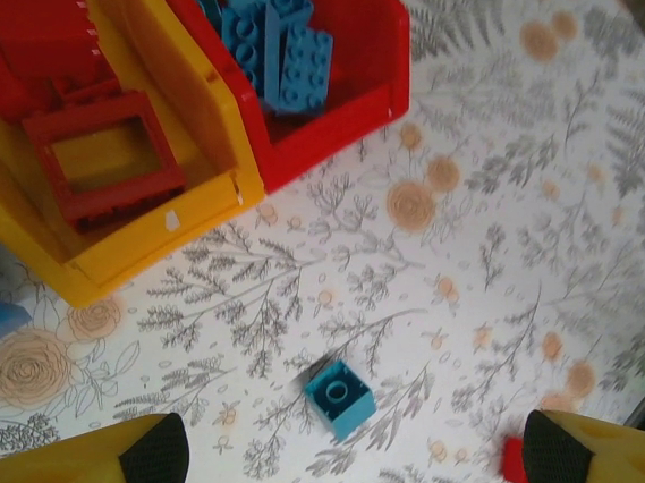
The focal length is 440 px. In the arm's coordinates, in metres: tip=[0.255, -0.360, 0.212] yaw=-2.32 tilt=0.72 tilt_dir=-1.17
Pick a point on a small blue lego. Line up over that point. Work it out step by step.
Small blue lego: pixel (340, 399)
Going straight down, the gripper lands at: (245, 386)
Error right in the picture ≈ 0.054 m
Error up in the picture ≈ -0.008 m
Picture right, in the arm's axes = (cos(yaw), sin(yaw)) = (cos(-2.32), sin(-2.32)) = (-0.681, -0.732)
Picture up, in the arm's axes = (-sin(yaw), cos(yaw)) = (0.732, -0.681)
Move = error right · picture right + error up · picture up = 0.054 · (-0.681, -0.732) + (-0.008) · (0.732, -0.681) = (-0.043, -0.034) m
Target = tip + move = (0.255, -0.360) + (-0.043, -0.034) = (0.212, -0.394) m
Distance to move = √((-0.043)² + (-0.034)²) = 0.055 m
Lined up before moving (within 0.02 m)? 0.055 ≥ 0.02, so no
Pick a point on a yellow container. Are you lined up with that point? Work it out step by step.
Yellow container: pixel (150, 214)
Going straight down, the gripper lands at: (245, 386)
Error right in the picture ≈ -0.057 m
Error up in the picture ≈ 0.091 m
Picture right, in the arm's axes = (cos(yaw), sin(yaw)) = (cos(-2.32), sin(-2.32)) = (-0.681, -0.732)
Picture up, in the arm's axes = (-sin(yaw), cos(yaw)) = (0.732, -0.681)
Move = error right · picture right + error up · picture up = -0.057 · (-0.681, -0.732) + 0.091 · (0.732, -0.681) = (0.105, -0.020) m
Target = tip + move = (0.255, -0.360) + (0.105, -0.020) = (0.360, -0.380) m
Distance to move = √(0.105² + (-0.020)²) = 0.107 m
Lined up (within 0.02 m)? 0.107 ≥ 0.02, so no
